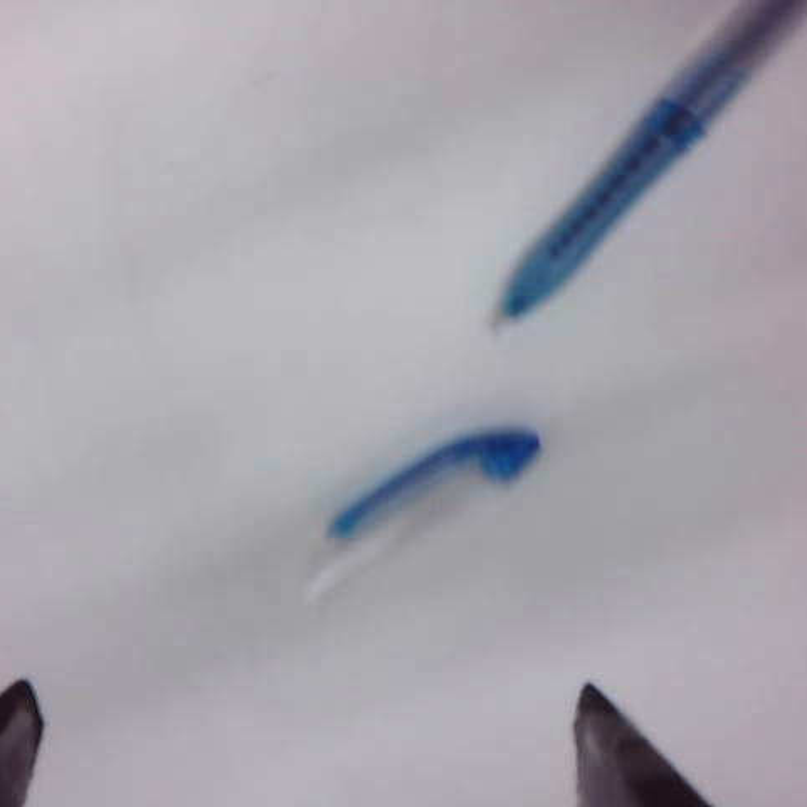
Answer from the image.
Relative to the jaws and in their own frame, the pen at <715, 76> is 7.1 cm right, 6.4 cm up and 9.0 cm forward.
